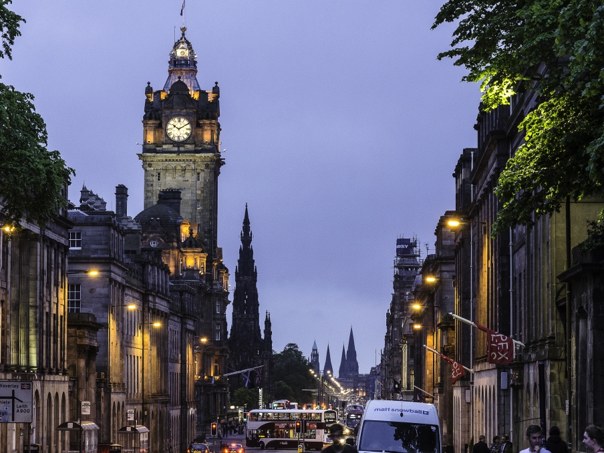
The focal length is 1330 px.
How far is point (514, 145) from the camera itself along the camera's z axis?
5679cm

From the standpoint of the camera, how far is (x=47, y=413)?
7380 cm

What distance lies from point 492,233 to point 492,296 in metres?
34.9

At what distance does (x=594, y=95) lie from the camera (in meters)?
23.5

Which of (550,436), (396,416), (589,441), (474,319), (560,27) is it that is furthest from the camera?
(474,319)

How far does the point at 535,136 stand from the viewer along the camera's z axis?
90.3 feet

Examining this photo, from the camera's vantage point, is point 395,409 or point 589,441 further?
point 395,409

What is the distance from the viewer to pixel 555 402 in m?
43.9

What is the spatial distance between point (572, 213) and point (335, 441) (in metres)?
23.4

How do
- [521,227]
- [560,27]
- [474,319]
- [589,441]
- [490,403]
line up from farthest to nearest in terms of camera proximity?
[474,319] > [490,403] > [521,227] > [560,27] > [589,441]

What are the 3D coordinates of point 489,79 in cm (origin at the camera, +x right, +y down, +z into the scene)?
(407, -320, 2877)

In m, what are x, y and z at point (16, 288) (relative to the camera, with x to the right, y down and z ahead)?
(-15.09, 3.30, 69.98)

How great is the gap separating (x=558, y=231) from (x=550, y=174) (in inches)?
687

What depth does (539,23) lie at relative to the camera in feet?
79.5

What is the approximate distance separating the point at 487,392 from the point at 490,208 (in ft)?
31.4

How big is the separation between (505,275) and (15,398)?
74.1 ft

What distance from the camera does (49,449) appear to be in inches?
2888

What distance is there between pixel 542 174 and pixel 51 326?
173ft

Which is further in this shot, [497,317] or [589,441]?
[497,317]

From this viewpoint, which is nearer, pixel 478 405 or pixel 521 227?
pixel 521 227

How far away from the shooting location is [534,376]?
4823 centimetres

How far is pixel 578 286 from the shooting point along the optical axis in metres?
37.5

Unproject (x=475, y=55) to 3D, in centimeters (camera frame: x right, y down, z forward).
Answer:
(377, -371, 2879)
